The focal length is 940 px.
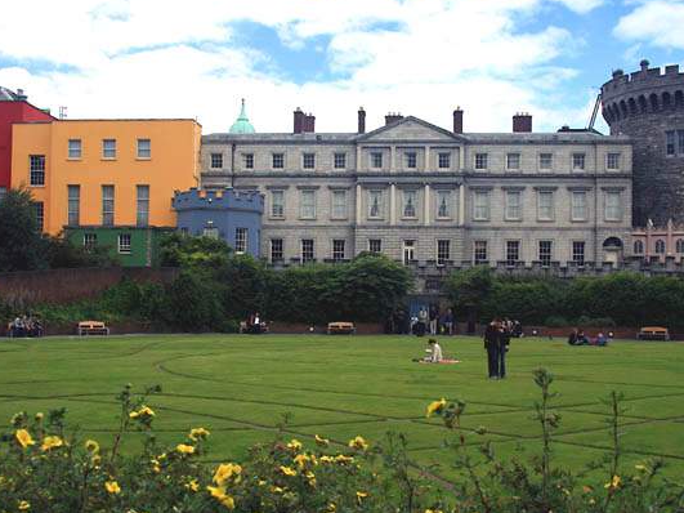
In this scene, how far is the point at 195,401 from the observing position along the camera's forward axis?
1649cm

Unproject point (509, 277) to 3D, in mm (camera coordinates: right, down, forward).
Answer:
(9871, 1254, 55535)

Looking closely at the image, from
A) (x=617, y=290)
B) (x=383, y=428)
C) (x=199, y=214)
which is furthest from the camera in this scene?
(x=199, y=214)

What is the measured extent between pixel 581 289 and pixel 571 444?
134ft

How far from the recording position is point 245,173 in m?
73.4

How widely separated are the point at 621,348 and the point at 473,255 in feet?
121

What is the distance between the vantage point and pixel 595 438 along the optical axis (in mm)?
12787

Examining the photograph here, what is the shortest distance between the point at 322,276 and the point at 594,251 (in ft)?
93.5

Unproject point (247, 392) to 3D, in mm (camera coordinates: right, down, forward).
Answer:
(-1805, 2609, 18084)

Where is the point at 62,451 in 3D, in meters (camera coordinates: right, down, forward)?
(-2.00, 1.40, 6.74)

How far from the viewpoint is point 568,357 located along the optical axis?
30.1 m

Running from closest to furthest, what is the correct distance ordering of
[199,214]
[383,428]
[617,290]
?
[383,428], [617,290], [199,214]

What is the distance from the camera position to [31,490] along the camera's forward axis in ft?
20.5

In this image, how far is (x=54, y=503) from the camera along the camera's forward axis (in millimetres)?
6257

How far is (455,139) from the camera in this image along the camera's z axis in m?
72.3

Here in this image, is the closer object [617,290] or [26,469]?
[26,469]

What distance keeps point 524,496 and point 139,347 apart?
27.7 m

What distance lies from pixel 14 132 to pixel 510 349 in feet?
155

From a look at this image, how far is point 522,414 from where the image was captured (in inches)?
607

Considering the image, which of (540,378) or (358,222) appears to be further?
(358,222)

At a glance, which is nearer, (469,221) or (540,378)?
(540,378)

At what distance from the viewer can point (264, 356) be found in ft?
94.3

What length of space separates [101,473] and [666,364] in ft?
77.9
